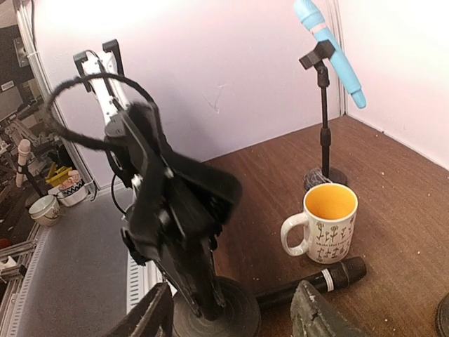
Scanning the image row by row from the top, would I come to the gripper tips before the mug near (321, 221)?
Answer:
No.
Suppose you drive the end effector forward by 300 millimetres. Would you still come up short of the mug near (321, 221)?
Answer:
No
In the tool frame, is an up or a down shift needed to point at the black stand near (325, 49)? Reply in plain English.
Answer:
In the gripper frame, pointing straight at the black stand near (325, 49) requires the gripper to move up.
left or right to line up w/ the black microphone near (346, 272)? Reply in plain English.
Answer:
To reach the black microphone near (346, 272), the hand has to go right.
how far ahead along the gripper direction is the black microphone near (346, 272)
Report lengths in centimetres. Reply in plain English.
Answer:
The approach-axis offset between the TCP and the black microphone near (346, 272) is 15.7 centimetres.
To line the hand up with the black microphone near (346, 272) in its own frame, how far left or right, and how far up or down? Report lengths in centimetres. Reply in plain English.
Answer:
To line the gripper up with the black microphone near (346, 272) in its own frame, it should move 18.0 centimetres to the right and 18.5 centimetres down.
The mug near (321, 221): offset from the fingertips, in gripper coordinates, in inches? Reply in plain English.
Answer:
The TCP reaches the mug near (321, 221) after a tool-frame translation of 5.2 inches to the right, 4.4 inches down and 7.8 inches forward.
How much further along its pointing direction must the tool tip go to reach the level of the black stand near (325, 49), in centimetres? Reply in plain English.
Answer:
Depth-wise, along the approach, the black stand near (325, 49) lies in front of the fingers by 35.8 centimetres.
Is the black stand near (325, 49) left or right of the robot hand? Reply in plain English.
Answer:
Relative to the gripper, the black stand near (325, 49) is on the right.
